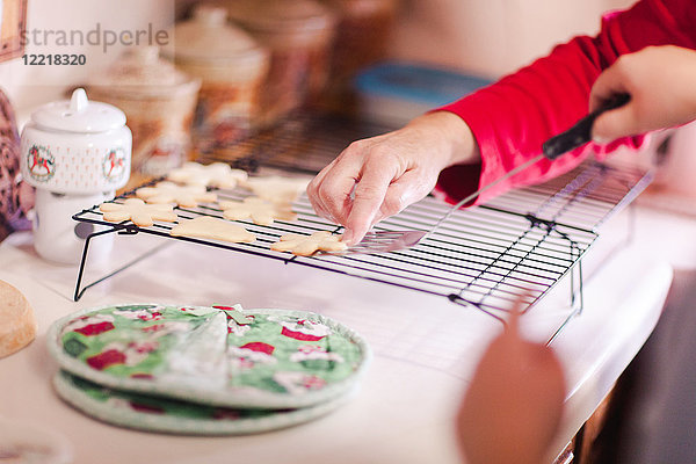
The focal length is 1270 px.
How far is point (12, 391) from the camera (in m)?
0.852
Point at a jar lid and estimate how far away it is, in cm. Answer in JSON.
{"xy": [144, 75], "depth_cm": 117.6}
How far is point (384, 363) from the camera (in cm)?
93.6
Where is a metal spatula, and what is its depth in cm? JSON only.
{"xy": [546, 152], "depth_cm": 104.1}
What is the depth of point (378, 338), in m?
0.979
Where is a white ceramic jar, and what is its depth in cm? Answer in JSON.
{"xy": [73, 172], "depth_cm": 99.8}
